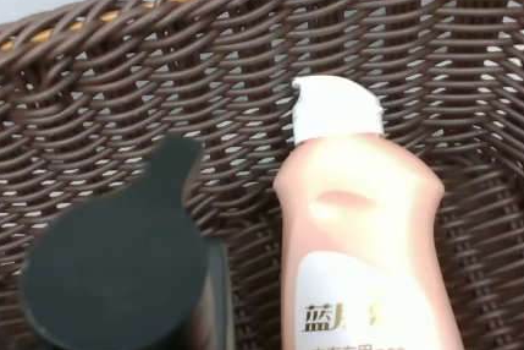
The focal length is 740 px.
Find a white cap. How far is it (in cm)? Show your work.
Position in the image: (335, 105)
Edges: (293, 111), (379, 101)
Apparent size = sqrt((379 - 293)^2 + (111 - 101)^2) = 87 px
Physical size ≈ 2.8 cm
Depth = focal length * physical size / apparent size = 740 * 2.8 / 87 = 23.8 cm
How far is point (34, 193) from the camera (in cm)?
24.6
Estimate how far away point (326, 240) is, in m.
0.222
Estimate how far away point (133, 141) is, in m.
0.238
